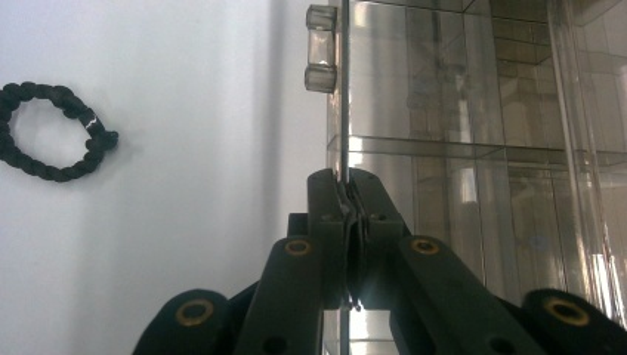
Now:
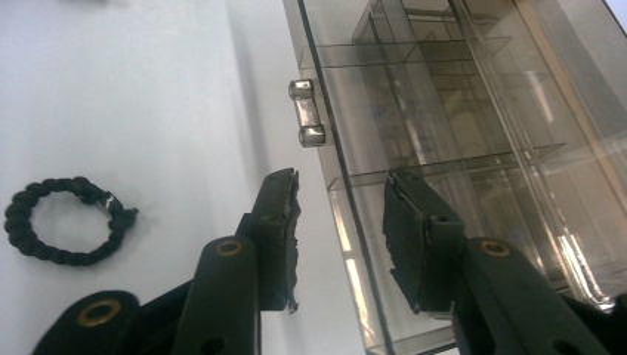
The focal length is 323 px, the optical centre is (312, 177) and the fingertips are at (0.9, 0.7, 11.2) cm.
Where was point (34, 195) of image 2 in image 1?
[14, 98]
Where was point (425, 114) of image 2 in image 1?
[472, 83]
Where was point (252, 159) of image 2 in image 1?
[263, 98]
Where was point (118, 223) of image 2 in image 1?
[96, 144]
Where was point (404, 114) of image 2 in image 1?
[444, 77]
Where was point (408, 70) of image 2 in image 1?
[467, 24]
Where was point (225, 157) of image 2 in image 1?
[231, 93]
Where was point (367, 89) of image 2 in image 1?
[407, 38]
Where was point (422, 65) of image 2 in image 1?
[485, 21]
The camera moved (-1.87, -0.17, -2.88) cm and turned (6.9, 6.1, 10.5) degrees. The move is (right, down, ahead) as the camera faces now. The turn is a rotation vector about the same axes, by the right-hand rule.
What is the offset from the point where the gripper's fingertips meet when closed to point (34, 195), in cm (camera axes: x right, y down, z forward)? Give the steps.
Match in image 1: (14, 98)
Lens distortion: small
With the camera's turn undone = (14, 98) rotated by (-6.9, -6.1, -10.5) degrees = (-59, 195)
Disparity in x = -59 − 34 = -93 px
Pixels from centre = -59 − 312 = -371 px
Depth = (focal length × move right − pixels from centre × move ahead) / disparity = (323 × (-1.87) − (-371) × (-2.88)) / (-93) = (-604.01 − 1068.48) / (-93) = -1672.49 / (-93) = 18.0 cm
Right of the camera ≈ -15.7 cm
Down from the camera ≈ 1.1 cm
From the fingertips = (right, down, depth) − fingertips = (-15.7, 1.1, 18.0) − (0.9, 0.7, 11.2) = (-16.6, 0.4, 6.8) cm
Between the fingers? no
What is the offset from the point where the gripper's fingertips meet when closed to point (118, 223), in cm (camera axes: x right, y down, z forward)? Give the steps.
Match in image 1: (96, 144)
Lens distortion: small
With the camera's turn undone = (96, 144) rotated by (-6.9, -6.1, -10.5) degrees = (43, 228)
Disparity in x = 43 − 118 = -75 px
Pixels from centre = 43 − 312 = -269 px
Depth = (focal length × move right − pixels from centre × move ahead) / disparity = (323 × (-1.87) − (-269) × (-2.88)) / (-75) = (-604.01 − 774.72) / (-75) = -1378.73 / (-75) = 18.4 cm
Right of the camera ≈ -11.2 cm
Down from the camera ≈ 2.7 cm
From the fingertips = (right, down, depth) − fingertips = (-11.2, 2.7, 18.4) − (0.9, 0.7, 11.2) = (-12.1, 2.0, 7.2) cm
Between the fingers? no
